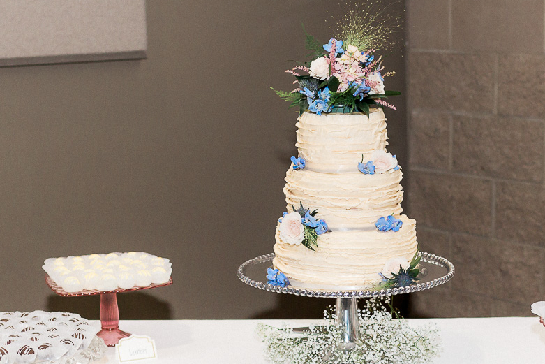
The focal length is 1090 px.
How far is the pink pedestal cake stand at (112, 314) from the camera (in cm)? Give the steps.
Opposite edges: (45, 279), (172, 281)
Actual size ≈ 27.3 cm
Size in pixels = sqrt((172 - 45)^2 + (281 - 279)^2) = 127 px
Distance from the camera = focal length * actual size / size in pixels = 1090 * 27.3 / 127 = 234.3 cm
